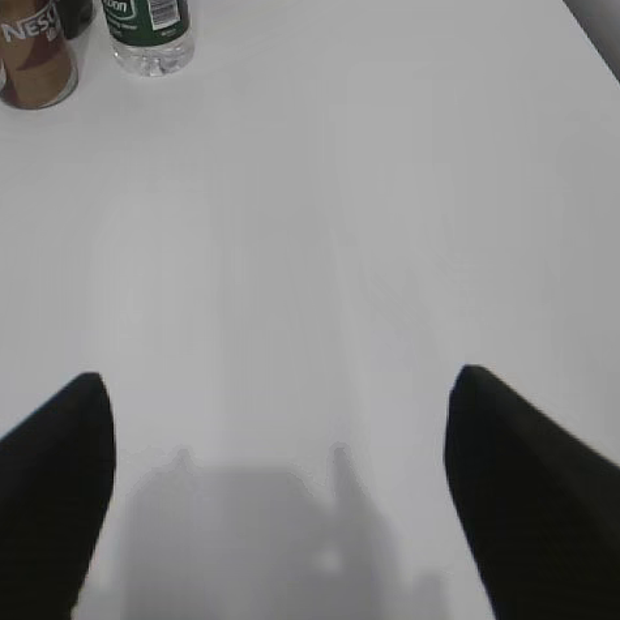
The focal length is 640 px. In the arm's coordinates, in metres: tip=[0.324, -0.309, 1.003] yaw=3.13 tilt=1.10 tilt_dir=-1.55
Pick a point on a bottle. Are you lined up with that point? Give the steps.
Bottle: pixel (152, 35)
Going straight down, the gripper lands at: (299, 574)
Gap right in the image ≈ -0.066 m
Gap up in the image ≈ 0.249 m
Image right, in the arm's axes = (cos(yaw), sin(yaw)) = (cos(3.13), sin(3.13)) = (-1.000, 0.012)
Image up, in the arm's axes = (-sin(yaw), cos(yaw)) = (-0.012, -1.000)
Move = gap right * image right + gap up * image up = -0.066 * (-1.000, 0.012) + 0.249 * (-0.012, -1.000) = (0.063, -0.250) m
Goal = tip + move = (0.324, -0.309) + (0.063, -0.250) = (0.387, -0.559) m
Distance to move = sqrt(0.063^2 + (-0.250)^2) = 0.258 m
Lined up (within 0.02 m)? 0.258 >= 0.02, so no
